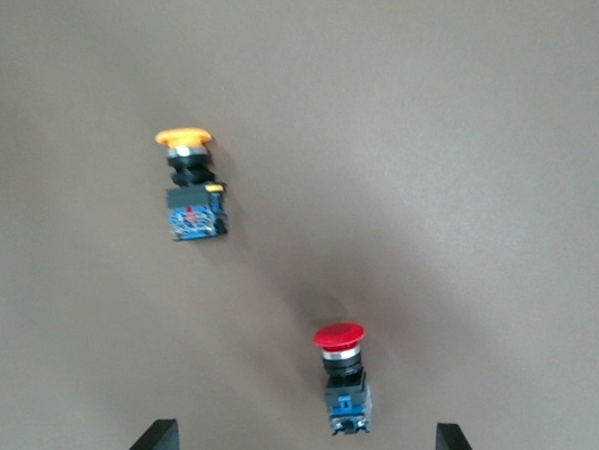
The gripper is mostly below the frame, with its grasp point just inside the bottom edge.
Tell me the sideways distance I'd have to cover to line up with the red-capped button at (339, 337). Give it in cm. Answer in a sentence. The left/right gap between the gripper fingers and the red-capped button at (339, 337) measures 1.1 centimetres right.
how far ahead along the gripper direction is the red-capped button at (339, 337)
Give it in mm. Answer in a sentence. Along where the gripper points, the separation between its tips and the red-capped button at (339, 337) is 150 millimetres.
